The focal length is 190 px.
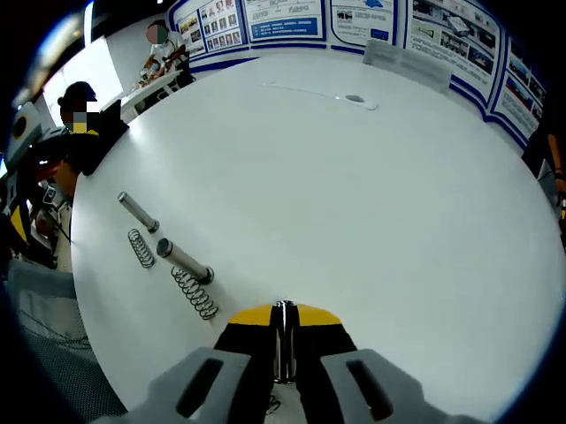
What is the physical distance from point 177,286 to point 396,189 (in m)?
0.231

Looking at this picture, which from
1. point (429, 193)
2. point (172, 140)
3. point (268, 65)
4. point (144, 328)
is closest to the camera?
point (144, 328)

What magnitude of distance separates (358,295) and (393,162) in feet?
0.537

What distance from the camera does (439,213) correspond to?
0.497ft

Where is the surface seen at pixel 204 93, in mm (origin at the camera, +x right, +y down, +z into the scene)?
(-236, -359, 413)

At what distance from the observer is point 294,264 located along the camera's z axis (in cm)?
13.9

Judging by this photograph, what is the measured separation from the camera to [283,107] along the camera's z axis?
0.287 meters

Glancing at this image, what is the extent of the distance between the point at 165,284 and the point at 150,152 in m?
0.264

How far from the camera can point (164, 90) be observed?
4.528ft

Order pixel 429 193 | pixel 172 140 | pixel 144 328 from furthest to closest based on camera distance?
pixel 172 140, pixel 429 193, pixel 144 328

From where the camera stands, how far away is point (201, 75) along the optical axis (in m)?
2.759

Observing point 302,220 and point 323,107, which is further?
point 323,107

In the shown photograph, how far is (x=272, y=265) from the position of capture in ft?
0.458

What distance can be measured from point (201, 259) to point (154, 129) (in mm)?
389

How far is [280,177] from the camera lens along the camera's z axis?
0.620ft

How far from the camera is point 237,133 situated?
0.247 meters

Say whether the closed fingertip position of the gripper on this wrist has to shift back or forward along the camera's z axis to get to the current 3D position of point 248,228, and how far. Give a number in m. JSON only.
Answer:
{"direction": "forward", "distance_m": 0.034}

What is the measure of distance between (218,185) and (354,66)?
75.2cm

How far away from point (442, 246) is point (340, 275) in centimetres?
11.1

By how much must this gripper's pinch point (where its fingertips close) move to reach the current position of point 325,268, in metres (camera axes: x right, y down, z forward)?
(0.026, -0.024, 0.010)

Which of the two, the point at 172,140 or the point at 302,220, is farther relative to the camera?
the point at 172,140

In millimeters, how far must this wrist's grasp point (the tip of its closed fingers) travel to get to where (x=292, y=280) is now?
17

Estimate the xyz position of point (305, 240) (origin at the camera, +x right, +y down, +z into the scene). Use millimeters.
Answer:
(15, 18, 149)

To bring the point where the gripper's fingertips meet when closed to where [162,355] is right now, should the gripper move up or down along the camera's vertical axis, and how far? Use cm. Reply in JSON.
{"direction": "down", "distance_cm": 5.3}

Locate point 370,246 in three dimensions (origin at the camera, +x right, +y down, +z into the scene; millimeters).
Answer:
(68, 24, 141)

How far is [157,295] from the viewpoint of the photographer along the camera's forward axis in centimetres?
12.7

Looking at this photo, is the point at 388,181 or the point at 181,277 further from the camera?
the point at 388,181
